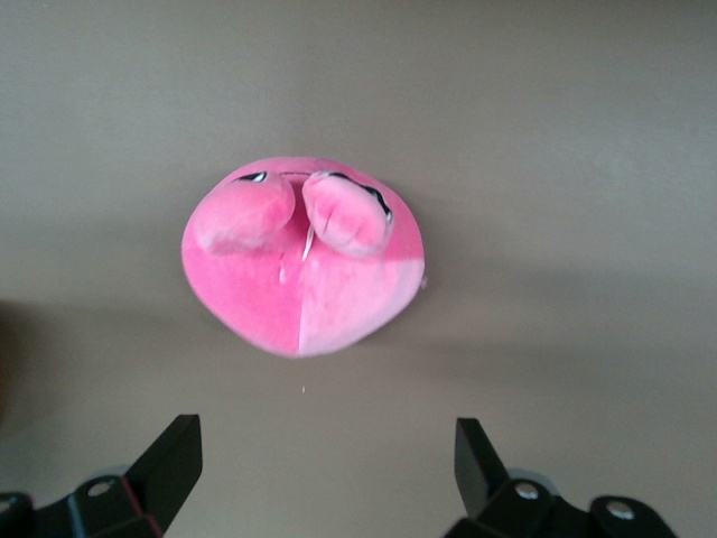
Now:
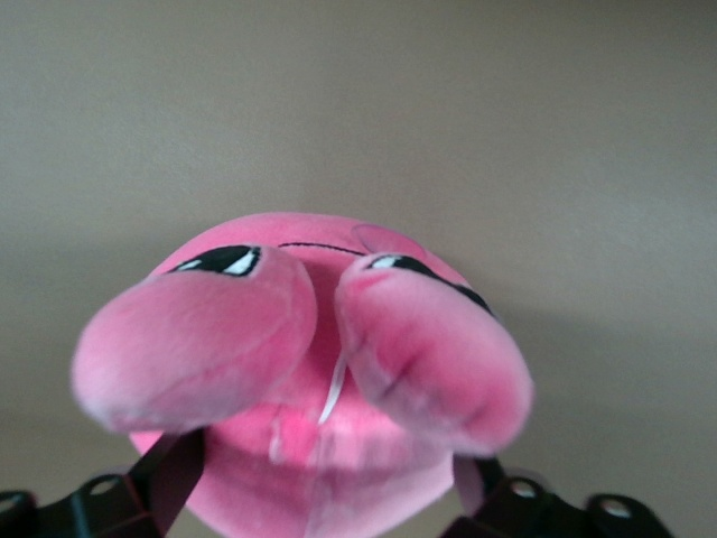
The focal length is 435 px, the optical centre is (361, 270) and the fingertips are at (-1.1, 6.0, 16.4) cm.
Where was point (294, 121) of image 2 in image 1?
[280, 95]
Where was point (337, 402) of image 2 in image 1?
[310, 249]
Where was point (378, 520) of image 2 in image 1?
[341, 318]
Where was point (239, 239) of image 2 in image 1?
[253, 175]
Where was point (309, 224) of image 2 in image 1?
[292, 162]
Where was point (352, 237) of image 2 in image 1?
[315, 166]
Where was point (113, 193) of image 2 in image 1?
[162, 154]
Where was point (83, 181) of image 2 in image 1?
[140, 147]
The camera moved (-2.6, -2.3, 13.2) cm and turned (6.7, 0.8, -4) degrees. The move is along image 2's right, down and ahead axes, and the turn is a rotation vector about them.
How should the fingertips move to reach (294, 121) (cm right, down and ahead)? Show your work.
Same point in image 1: (280, 95)
Lens distortion: small
Without the rotation = (280, 95) rotated by (-6.7, -0.8, 4) degrees = (287, 146)
Shift in y = 146 - 121 = 25 px
Pixels from centre = 146 - 270 = -124 px
Depth = (focal length · move down - pixels from centre · move ahead) / shift = (435 · (-2.3) - (-124) · 13.2) / 25 = (-1000.5 - (-1636.8)) / 25 = 636.3 / 25 = 25.5 cm
Right of the camera = (x - centre x) · depth / focal length = (294 - 361) · 25.5 / 435 = -3.9 cm
Down from the camera = (y - centre y) · depth / focal length = (121 - 270) · 25.5 / 435 = -8.7 cm
From the fingertips = (right, down, depth) - fingertips = (-3.9, -8.7, 25.5) - (-1.1, 6.0, 16.4) = (-2.8, -14.7, 9.1) cm
Is that point where the fingertips would close? no
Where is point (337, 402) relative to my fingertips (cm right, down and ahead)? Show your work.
Same point in image 1: (310, 249)
Lens distortion: small
Without the rotation = (310, 249) rotated by (-6.7, -0.8, 4) degrees = (304, 296)
Shift in y = 296 - 402 = -106 px
Pixels from centre = 296 - 270 = 26 px
Depth = (focal length · move down - pixels from centre · move ahead) / shift = (435 · (-2.3) - 26 · 13.2) / (-106) = (-1000.5 - 343.2) / (-106) = -1343.7 / (-106) = 12.7 cm
Right of the camera = (x - centre x) · depth / focal length = (337 - 361) · 12.7 / 435 = -0.7 cm
Down from the camera = (y - centre y) · depth / focal length = (402 - 270) · 12.7 / 435 = 3.9 cm
From the fingertips = (right, down, depth) - fingertips = (-0.7, 3.9, 12.7) - (-1.1, 6.0, 16.4) = (0.4, -2.1, -3.7) cm
Is that point where the fingertips would close? no
